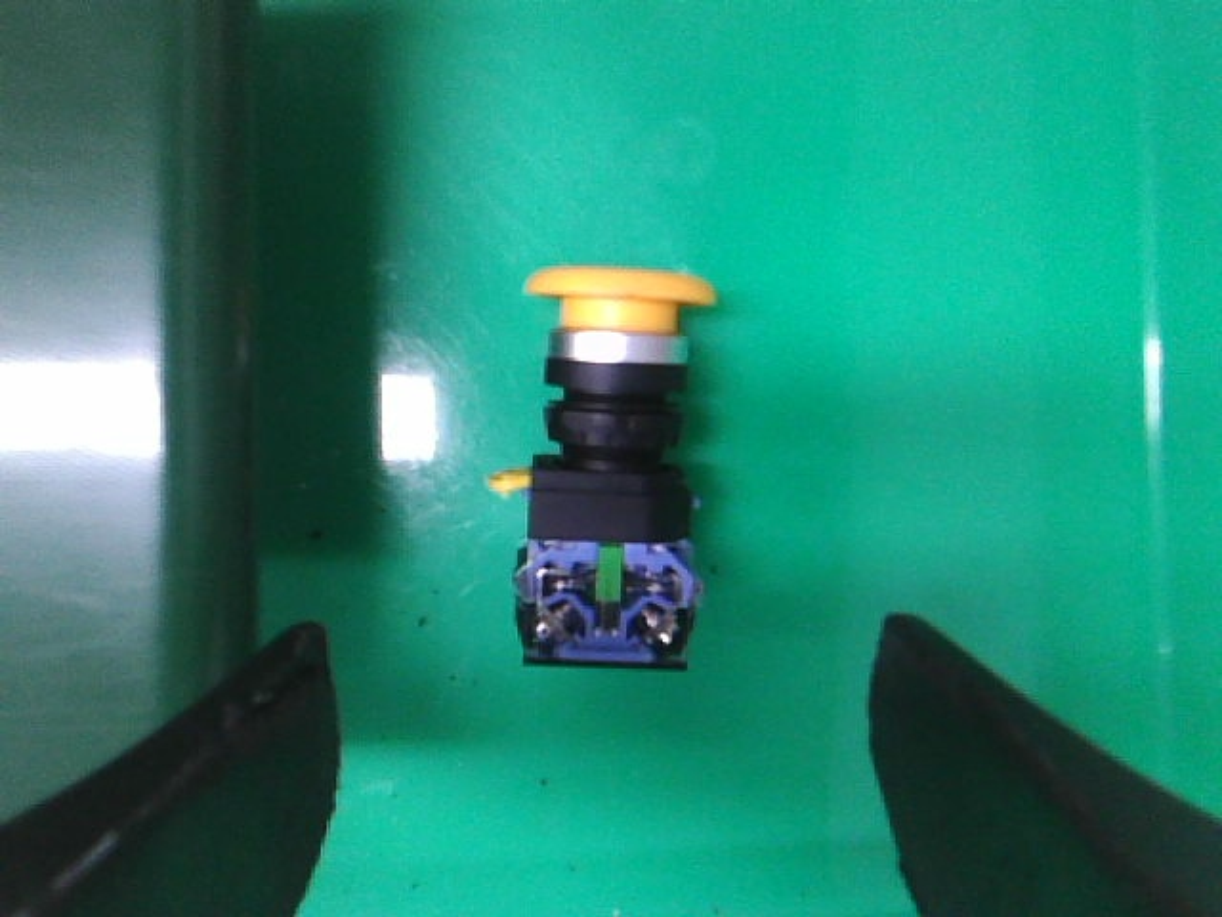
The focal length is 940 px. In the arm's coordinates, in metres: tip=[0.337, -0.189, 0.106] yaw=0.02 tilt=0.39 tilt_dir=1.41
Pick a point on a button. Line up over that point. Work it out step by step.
Button: pixel (608, 501)
Going straight down, the gripper lands at: (600, 607)
Error right in the image ≈ 0.002 m
Error up in the image ≈ 0.021 m
Image right, in the arm's axes = (cos(yaw), sin(yaw)) = (cos(0.02), sin(0.02)) = (1.000, 0.020)
Image up, in the arm's axes = (-sin(yaw), cos(yaw)) = (-0.020, 1.000)
Move = error right × image right + error up × image up = 0.002 × (1.000, 0.020) + 0.021 × (-0.020, 1.000) = (0.002, 0.021) m
New position = tip + move = (0.337, -0.189) + (0.002, 0.021) = (0.339, -0.168) m
Distance to move = √(0.002² + 0.021²) = 0.021 m
Lined up already (within 0.02 m)? 0.021 ≥ 0.02, so no
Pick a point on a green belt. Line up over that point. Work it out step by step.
Green belt: pixel (917, 287)
Going straight down, the gripper lands at: (600, 607)
Error right in the image ≈ 0.079 m
Error up in the image ≈ 0.068 m
Image right, in the arm's axes = (cos(yaw), sin(yaw)) = (cos(0.02), sin(0.02)) = (1.000, 0.020)
Image up, in the arm's axes = (-sin(yaw), cos(yaw)) = (-0.020, 1.000)
Move = error right × image right + error up × image up = 0.079 × (1.000, 0.020) + 0.068 × (-0.020, 1.000) = (0.078, 0.070) m
New position = tip + move = (0.337, -0.189) + (0.078, 0.070) = (0.415, -0.119) m
Distance to move = √(0.078² + 0.070²) = 0.105 m
Lined up already (within 0.02 m)? 0.105 ≥ 0.02, so no
